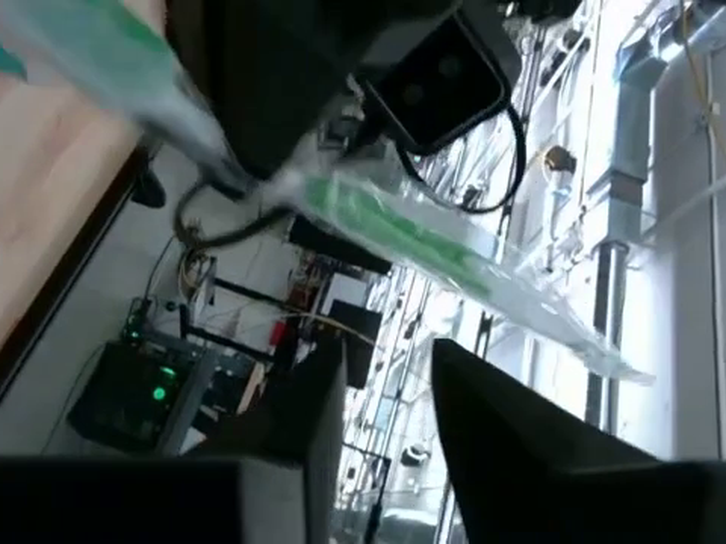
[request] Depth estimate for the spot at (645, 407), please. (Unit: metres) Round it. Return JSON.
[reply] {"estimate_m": 3.27}
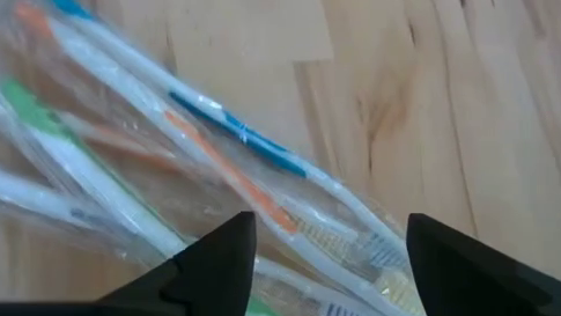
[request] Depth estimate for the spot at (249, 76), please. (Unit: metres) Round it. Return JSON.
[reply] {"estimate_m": 0.16}
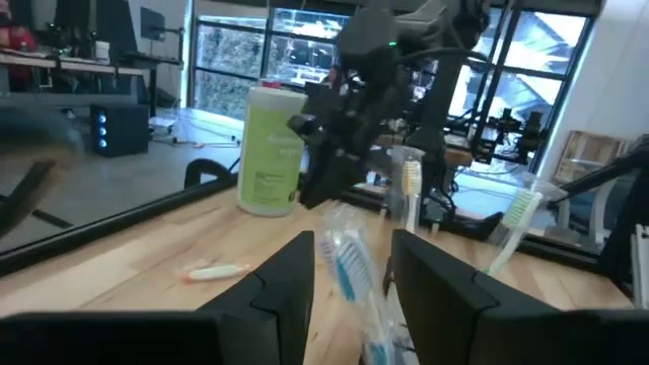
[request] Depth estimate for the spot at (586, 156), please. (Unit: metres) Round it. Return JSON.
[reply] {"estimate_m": 3.69}
